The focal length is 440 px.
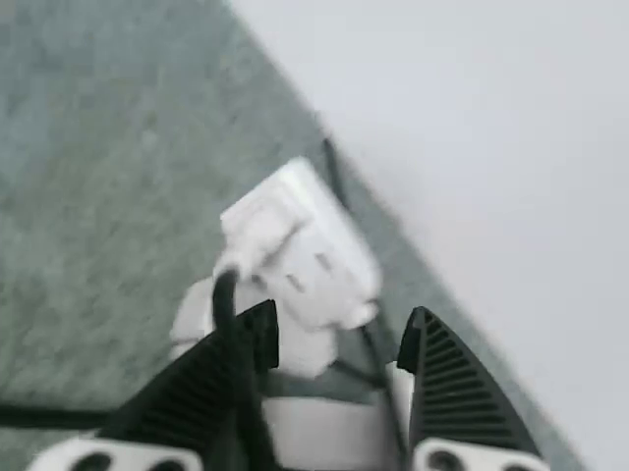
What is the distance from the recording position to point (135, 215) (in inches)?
6.54

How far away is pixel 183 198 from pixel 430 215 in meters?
0.150

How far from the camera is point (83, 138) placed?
0.532 feet

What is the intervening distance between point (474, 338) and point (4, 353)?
0.836ft

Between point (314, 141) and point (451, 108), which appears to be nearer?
point (451, 108)

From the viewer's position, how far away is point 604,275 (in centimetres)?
24.7

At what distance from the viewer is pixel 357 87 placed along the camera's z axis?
242 millimetres

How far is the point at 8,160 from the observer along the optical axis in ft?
0.470

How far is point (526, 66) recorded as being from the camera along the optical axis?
8.07 inches

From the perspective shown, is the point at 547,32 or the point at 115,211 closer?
the point at 115,211

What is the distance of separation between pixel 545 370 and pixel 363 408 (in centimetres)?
19.0

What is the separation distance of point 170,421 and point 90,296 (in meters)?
0.085

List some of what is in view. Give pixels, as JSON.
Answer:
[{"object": "black cable", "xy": [229, 303]}, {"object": "white outlet block", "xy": [300, 256]}]

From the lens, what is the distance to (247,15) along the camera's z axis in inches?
9.53

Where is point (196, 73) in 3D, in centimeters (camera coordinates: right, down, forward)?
(-6.0, -7.7, 20.9)

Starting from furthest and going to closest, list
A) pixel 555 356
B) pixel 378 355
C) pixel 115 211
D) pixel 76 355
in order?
1. pixel 555 356
2. pixel 378 355
3. pixel 115 211
4. pixel 76 355

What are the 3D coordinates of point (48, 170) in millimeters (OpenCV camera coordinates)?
(-93, -22, 151)

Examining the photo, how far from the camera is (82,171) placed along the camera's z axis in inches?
6.23
